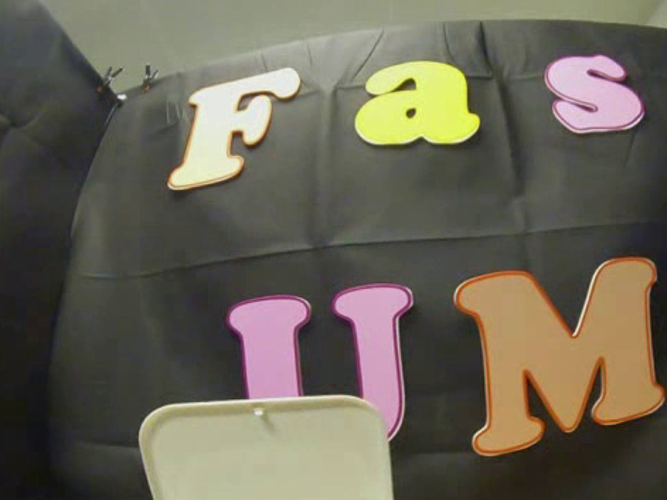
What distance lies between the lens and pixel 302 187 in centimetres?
78.3

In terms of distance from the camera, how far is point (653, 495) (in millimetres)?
455

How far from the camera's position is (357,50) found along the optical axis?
2.964 ft

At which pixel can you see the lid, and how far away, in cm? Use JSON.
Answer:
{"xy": [268, 482], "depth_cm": 29.9}

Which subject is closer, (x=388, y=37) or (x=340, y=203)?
(x=340, y=203)

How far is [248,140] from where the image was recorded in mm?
861

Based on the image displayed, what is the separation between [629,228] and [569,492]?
484 millimetres

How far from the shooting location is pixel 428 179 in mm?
733

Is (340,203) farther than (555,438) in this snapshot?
Yes

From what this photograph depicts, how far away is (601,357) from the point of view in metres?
0.546

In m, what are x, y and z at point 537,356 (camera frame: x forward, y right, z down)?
(0.571, 0.287, 0.169)

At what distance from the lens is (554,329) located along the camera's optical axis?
1.884ft

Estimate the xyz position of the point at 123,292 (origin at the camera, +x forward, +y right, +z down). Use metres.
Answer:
(0.796, -0.408, 0.077)

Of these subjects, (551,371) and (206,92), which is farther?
(206,92)

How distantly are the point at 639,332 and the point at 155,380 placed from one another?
80.9 centimetres

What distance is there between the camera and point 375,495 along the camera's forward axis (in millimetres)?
306

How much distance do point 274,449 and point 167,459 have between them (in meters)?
0.085

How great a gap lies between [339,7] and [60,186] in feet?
5.186
